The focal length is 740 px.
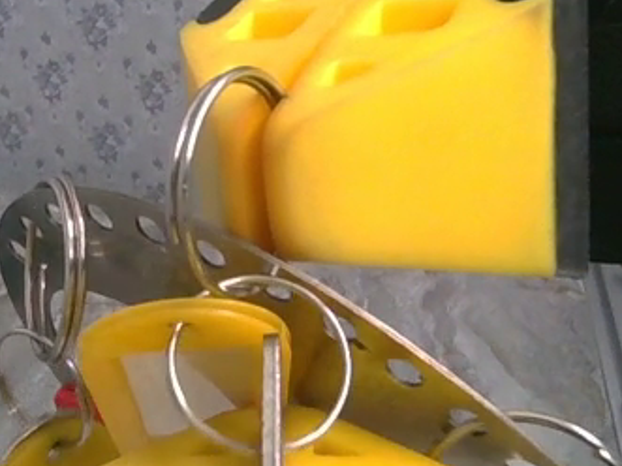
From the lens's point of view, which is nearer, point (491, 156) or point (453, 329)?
point (491, 156)

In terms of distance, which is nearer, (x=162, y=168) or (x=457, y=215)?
(x=457, y=215)

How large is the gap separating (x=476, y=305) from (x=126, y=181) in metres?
0.40

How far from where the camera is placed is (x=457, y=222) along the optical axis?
0.09 meters

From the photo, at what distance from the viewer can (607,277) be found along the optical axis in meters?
0.68

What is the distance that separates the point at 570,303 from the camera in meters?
0.64

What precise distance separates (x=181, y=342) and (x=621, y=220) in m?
0.09

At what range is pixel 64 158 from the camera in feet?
2.65

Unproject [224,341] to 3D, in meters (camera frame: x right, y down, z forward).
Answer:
(-0.010, 0.012, 0.084)

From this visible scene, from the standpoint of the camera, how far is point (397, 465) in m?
0.08

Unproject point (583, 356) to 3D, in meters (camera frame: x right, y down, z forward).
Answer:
(0.207, 0.093, 0.587)

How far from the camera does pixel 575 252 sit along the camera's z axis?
0.11 metres

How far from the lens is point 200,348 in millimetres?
85

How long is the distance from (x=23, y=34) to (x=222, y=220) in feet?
2.44

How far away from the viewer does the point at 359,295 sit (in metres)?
0.63

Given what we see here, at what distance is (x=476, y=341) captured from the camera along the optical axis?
593 millimetres

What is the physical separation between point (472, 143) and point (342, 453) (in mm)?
37

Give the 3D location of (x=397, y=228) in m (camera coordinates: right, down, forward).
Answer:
(0.009, -0.001, 0.082)

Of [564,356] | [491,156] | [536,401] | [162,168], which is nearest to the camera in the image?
[491,156]

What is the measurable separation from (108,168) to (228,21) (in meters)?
0.73

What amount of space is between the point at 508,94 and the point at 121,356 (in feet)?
0.18

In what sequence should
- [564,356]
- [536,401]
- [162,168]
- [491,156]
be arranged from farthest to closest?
[162,168], [564,356], [536,401], [491,156]

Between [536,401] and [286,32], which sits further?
[536,401]
